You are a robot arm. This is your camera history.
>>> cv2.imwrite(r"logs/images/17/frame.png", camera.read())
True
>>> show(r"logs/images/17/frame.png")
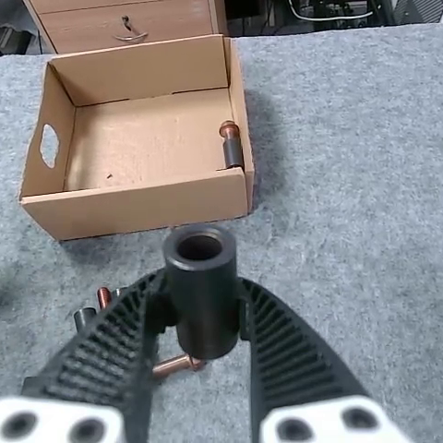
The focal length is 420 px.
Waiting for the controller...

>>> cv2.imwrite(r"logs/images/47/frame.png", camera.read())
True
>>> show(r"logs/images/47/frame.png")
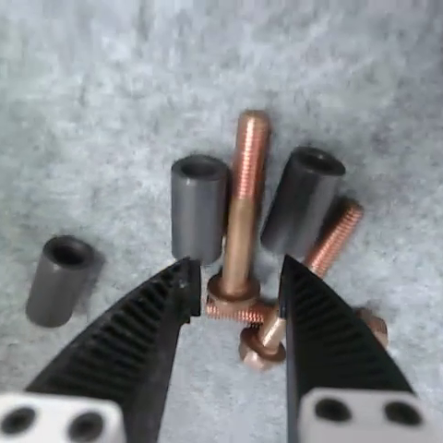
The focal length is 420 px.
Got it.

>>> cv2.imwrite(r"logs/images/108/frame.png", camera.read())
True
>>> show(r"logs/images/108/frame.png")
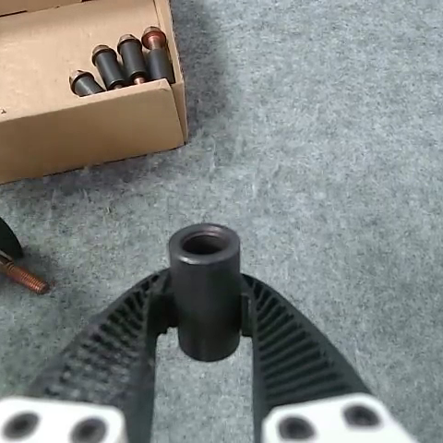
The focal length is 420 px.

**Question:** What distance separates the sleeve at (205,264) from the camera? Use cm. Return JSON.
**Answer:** {"answer_cm": 10.8}

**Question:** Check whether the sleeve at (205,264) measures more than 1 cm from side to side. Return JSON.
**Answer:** {"answer": true}

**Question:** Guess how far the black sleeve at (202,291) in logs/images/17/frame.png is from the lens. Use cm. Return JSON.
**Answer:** {"answer_cm": 11.4}

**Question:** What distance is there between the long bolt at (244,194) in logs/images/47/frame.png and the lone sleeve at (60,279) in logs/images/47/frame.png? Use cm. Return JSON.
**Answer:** {"answer_cm": 7.0}

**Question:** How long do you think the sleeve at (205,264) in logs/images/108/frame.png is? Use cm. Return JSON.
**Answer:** {"answer_cm": 4.2}

